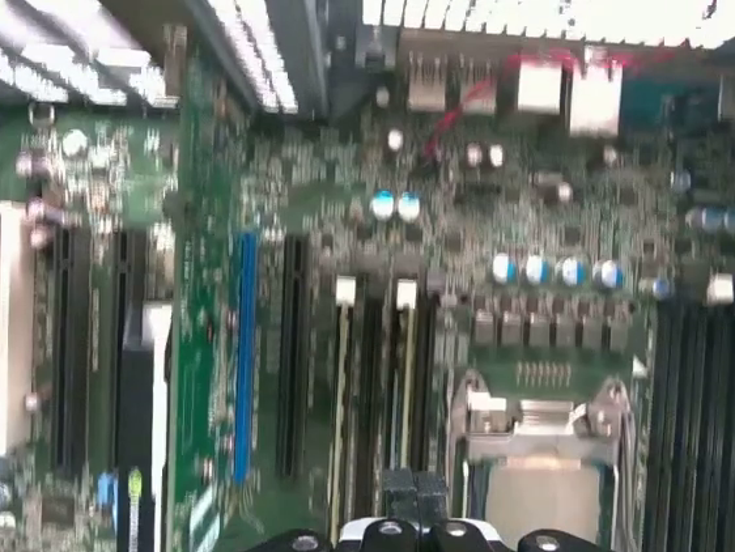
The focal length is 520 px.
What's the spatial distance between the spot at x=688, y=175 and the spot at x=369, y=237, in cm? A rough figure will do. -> 13 centimeters.
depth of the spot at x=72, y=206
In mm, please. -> 194 millimeters.
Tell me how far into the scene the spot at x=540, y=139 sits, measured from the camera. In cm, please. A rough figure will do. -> 19 centimeters.
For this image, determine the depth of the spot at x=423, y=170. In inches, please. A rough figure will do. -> 8 inches.
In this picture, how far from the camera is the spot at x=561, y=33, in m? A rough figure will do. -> 0.16 meters.
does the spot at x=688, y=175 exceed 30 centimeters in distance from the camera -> No.
